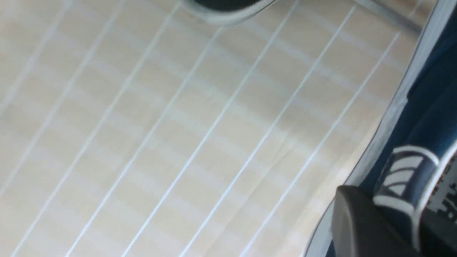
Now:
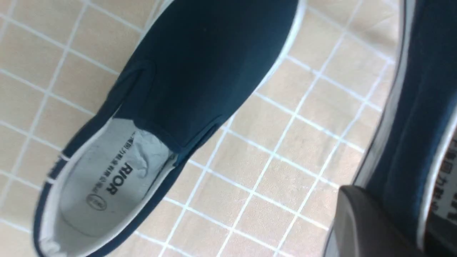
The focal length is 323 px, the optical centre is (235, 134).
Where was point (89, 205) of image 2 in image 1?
out of view
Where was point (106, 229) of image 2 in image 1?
out of view
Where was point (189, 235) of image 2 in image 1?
out of view
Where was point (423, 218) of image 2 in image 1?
on the gripper
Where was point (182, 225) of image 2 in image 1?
out of view
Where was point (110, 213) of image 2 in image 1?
out of view
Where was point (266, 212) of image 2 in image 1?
out of view
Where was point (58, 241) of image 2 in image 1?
out of view
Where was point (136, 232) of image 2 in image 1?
out of view
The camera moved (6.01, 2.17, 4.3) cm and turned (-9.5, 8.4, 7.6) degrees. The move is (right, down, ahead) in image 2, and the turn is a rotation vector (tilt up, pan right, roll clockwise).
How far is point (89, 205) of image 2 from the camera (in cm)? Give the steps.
Match in image 1: out of view, so can't triangulate
Depth by eye ≈ 26.3 cm
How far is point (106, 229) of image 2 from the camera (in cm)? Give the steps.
Match in image 1: out of view, so can't triangulate
Depth by eye ≈ 25.3 cm
